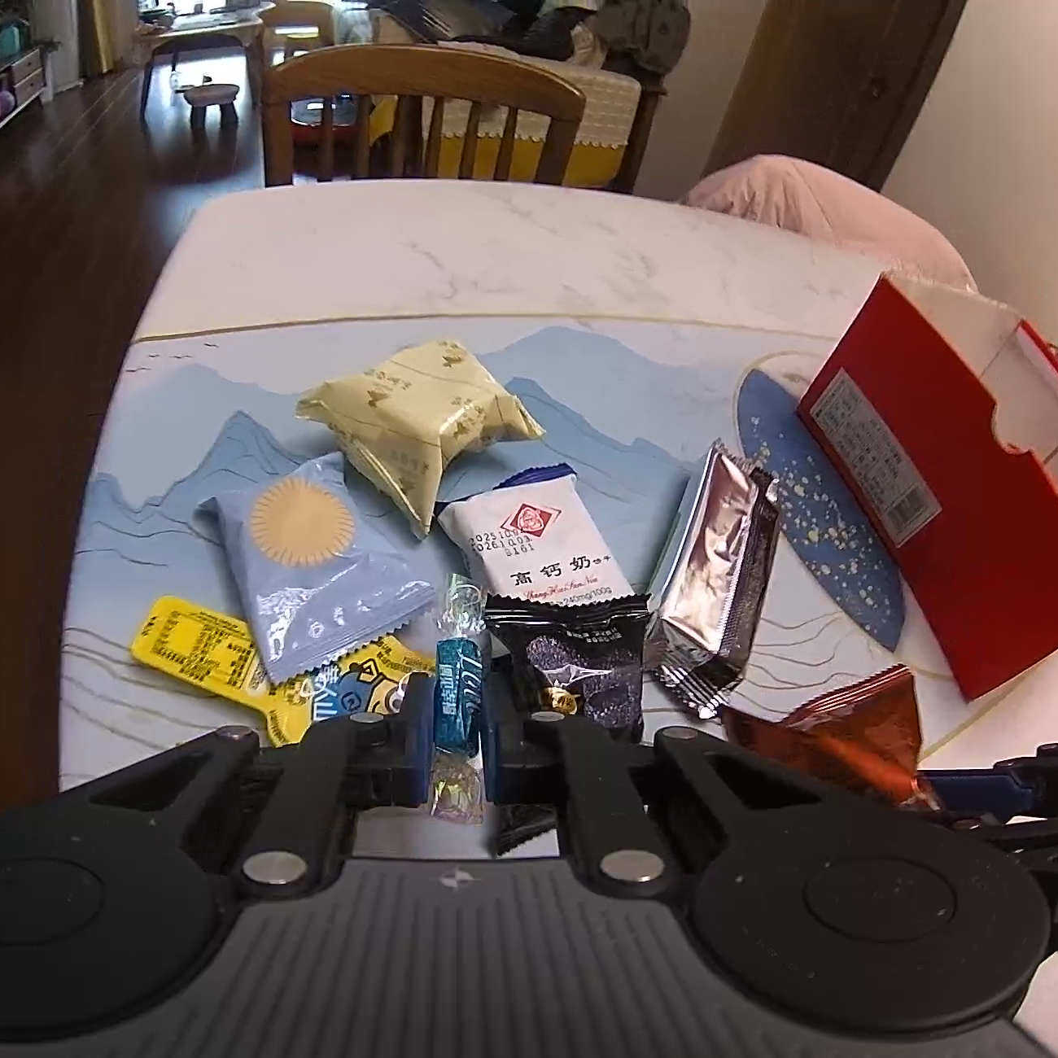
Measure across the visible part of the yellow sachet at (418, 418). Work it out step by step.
Real size ≈ 6.2 cm
Edges: (363, 474), (477, 359)
Size in the image = √((477 − 363)² + (474 − 359)²) = 162 px
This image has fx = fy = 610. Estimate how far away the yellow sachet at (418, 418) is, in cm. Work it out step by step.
Distance from the camera = focal length × real size / size in the image = 610 × 6.2 / 162 = 23.3 cm
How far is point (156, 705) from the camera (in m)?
0.181
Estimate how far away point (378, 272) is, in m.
0.331
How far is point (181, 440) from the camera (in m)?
0.243
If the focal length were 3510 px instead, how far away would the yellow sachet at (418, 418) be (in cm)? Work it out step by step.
Distance from the camera = focal length × real size / size in the image = 3510 × 6.2 / 162 = 134.3 cm
